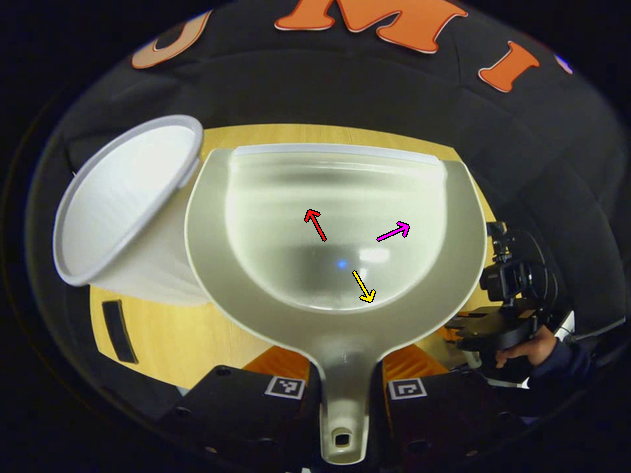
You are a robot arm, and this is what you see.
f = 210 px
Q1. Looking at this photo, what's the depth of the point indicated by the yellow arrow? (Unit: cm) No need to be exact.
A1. 13

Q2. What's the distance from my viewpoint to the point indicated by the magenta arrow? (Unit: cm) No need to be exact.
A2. 14

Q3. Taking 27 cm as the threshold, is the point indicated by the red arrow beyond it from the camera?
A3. no

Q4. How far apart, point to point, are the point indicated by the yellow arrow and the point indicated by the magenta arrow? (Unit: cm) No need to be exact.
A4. 7

